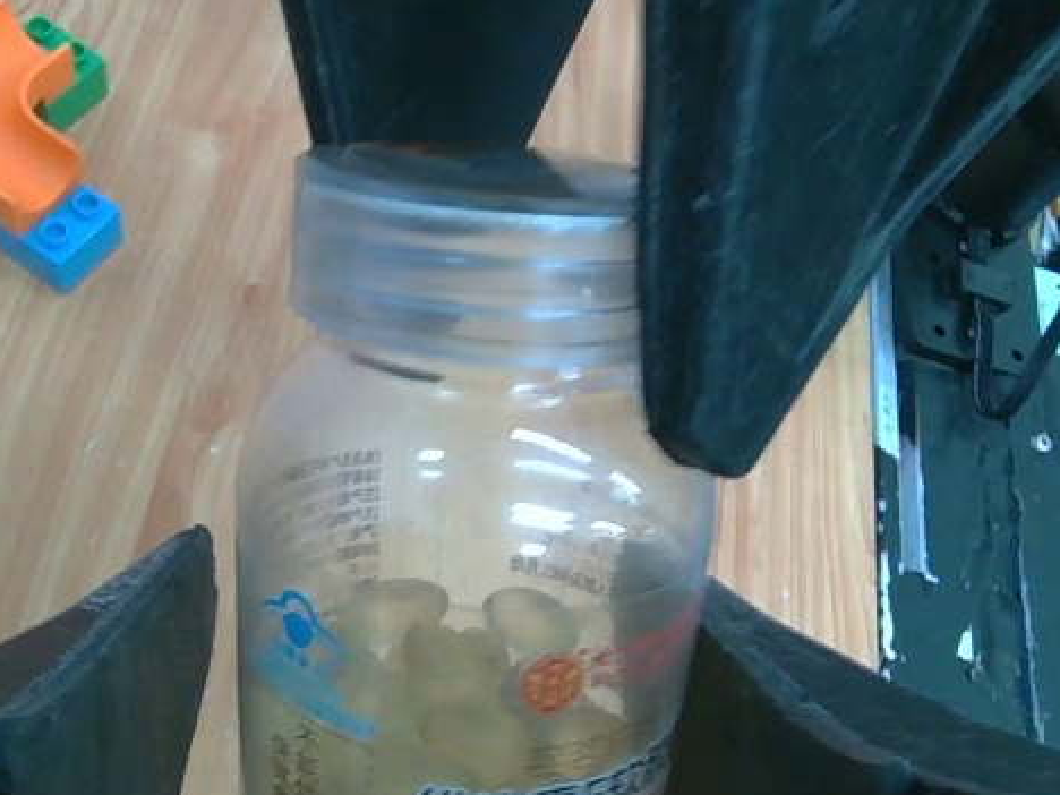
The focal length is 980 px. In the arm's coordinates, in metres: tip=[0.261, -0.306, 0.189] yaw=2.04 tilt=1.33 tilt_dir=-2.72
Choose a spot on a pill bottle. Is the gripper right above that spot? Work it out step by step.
Pill bottle: at (472, 519)
Where the gripper would land: (418, 554)
Offset right in the image: about -0.006 m (as if seen from straight overhead; perspective puts the point's pixel right of the landing spot)
Offset up in the image: about -0.017 m (as if seen from straight overhead; perspective puts the point's pixel above the landing spot)
Image right, in the arm's axes = (cos(yaw), sin(yaw)) = (cos(2.04), sin(2.04)) = (-0.452, 0.892)
Image up, in the arm's axes = (-sin(yaw), cos(yaw)) = (-0.892, -0.452)
Move = offset right * image right + offset up * image up = -0.006 * (-0.452, 0.892) + (-0.017) * (-0.892, -0.452) = (0.018, 0.002) m
New position = tip + move = (0.261, -0.306) + (0.018, 0.002) = (0.279, -0.304) m
Length of the move = sqrt(0.018^2 + 0.002^2) = 0.018 m
Lined up (within 0.02 m)? 0.018 < 0.02, so yes
